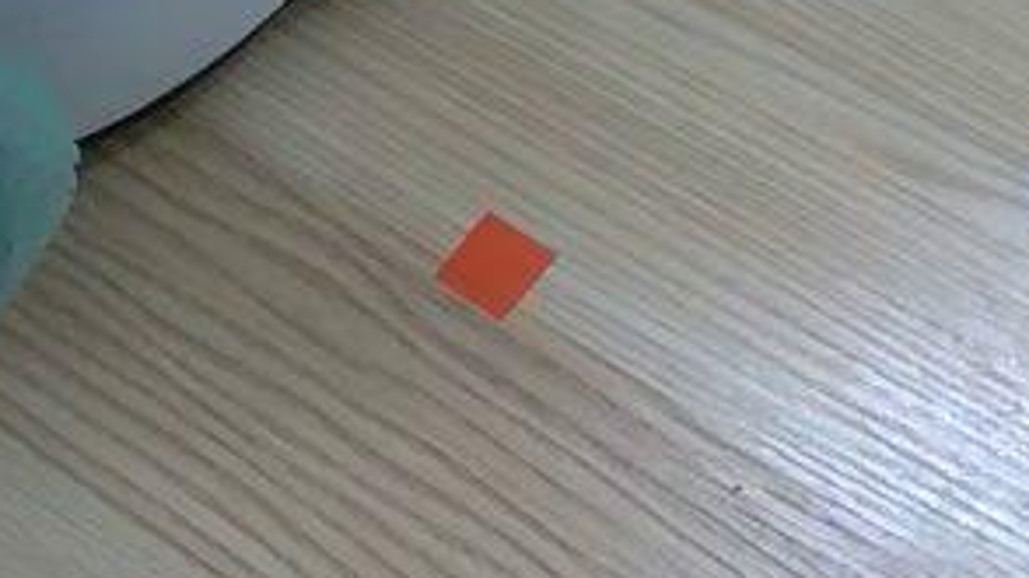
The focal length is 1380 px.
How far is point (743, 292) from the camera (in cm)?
30.2
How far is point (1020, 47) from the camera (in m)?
0.338
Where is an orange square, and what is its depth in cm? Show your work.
Location: (498, 264)
Edges: (469, 300), (519, 233)
Apparent size = √((519 - 469)² + (300 - 233)²) = 84 px
Real size ≈ 1.8 cm
Depth = focal length × real size / apparent size = 1380 × 1.8 / 84 = 29.6 cm
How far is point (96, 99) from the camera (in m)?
0.287
